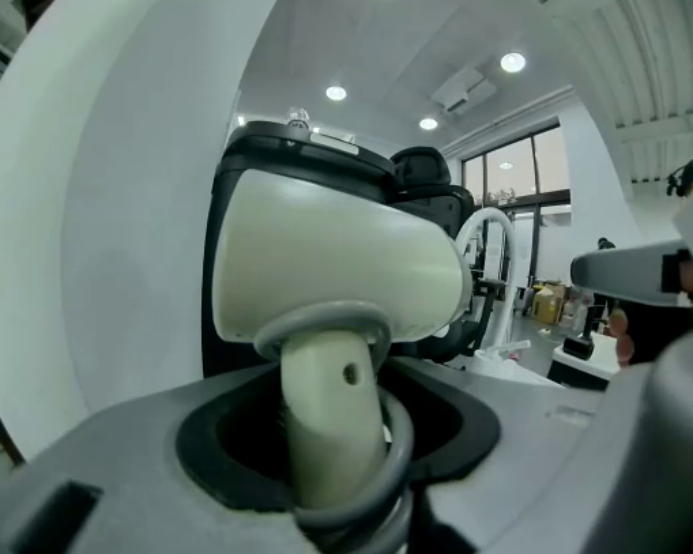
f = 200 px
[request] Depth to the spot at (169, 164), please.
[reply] Around 14.2cm.
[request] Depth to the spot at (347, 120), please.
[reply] Around 532.8cm.
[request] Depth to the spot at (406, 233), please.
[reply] Around 9.5cm.
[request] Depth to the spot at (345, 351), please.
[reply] Around 7.9cm.
